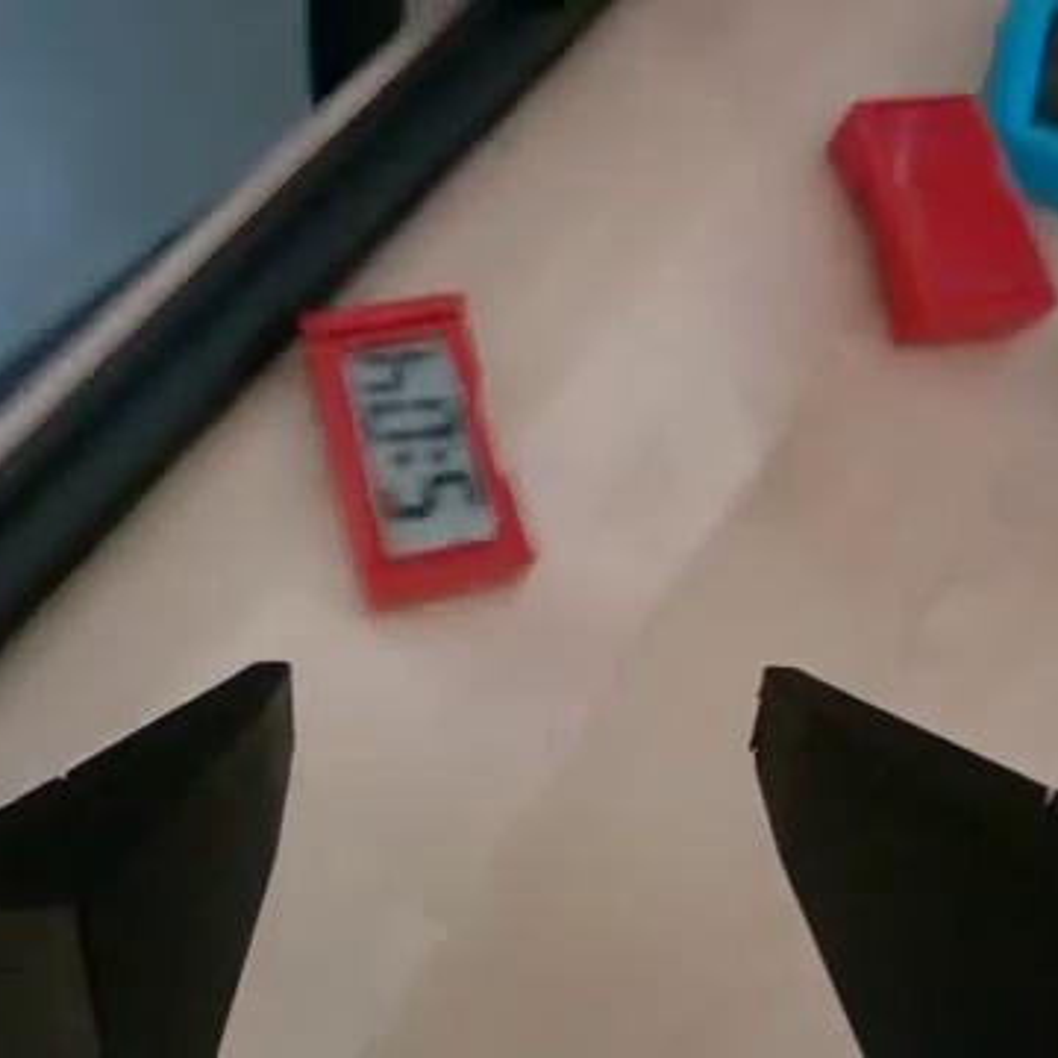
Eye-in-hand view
* **the grey number display overall length:** 4.4 cm.
* **the grey number display width (real):** 2.0 cm.
* **the grey number display at x=415, y=451 distance from the plain red block at x=944, y=218:** 14.0 cm.
